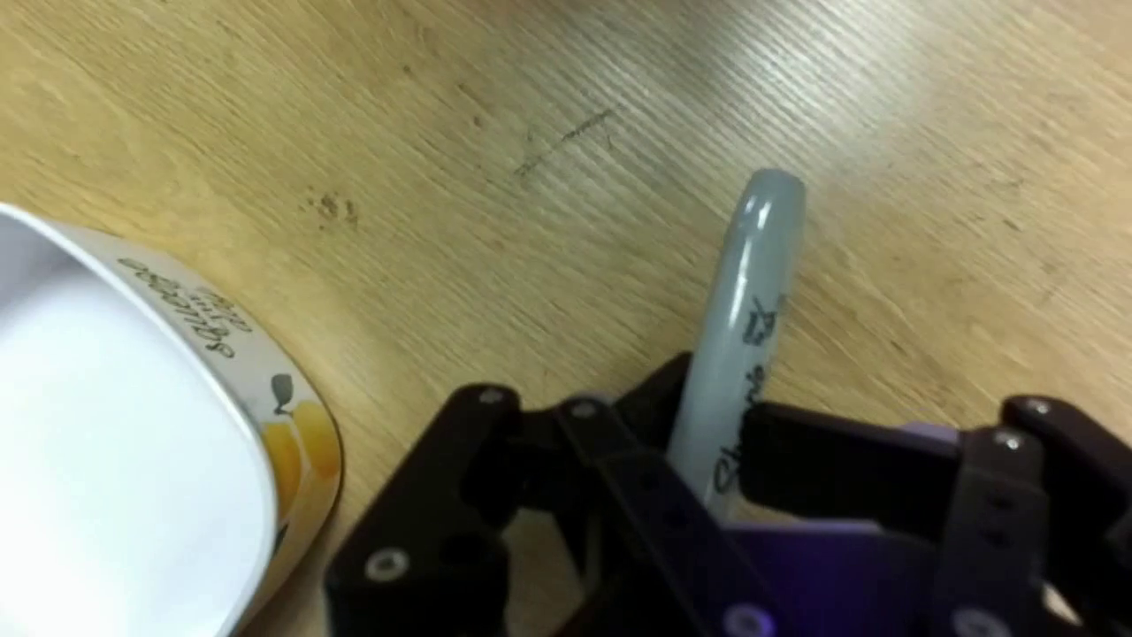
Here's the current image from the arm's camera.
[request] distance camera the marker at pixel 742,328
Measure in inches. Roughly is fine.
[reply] 5
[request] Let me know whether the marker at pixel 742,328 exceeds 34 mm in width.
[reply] No
